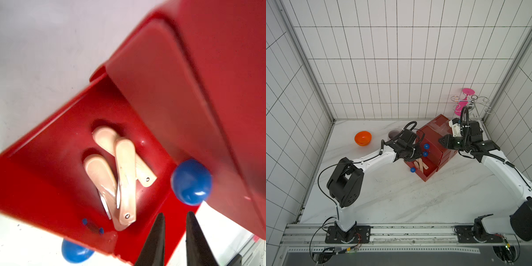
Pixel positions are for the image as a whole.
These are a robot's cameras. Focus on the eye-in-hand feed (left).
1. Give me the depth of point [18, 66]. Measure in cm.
15.4 cm.
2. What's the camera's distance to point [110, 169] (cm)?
18.3 cm.
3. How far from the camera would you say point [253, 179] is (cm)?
6.4 cm.
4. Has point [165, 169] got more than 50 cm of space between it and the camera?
No.
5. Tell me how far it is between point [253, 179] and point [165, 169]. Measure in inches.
6.6 in.
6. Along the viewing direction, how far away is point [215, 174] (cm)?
9.4 cm.
